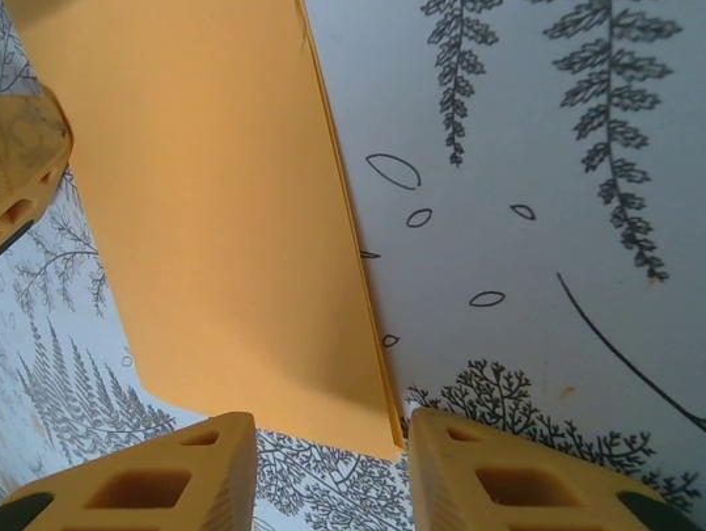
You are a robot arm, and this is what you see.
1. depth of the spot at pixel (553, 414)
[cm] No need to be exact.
8
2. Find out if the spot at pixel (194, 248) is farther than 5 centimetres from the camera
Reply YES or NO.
YES
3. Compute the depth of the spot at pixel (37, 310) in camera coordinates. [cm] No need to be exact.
21
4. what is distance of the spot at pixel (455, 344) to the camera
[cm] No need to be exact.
8
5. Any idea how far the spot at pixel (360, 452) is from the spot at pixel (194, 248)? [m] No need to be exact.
0.06
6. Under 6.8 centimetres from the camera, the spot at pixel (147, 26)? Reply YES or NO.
NO
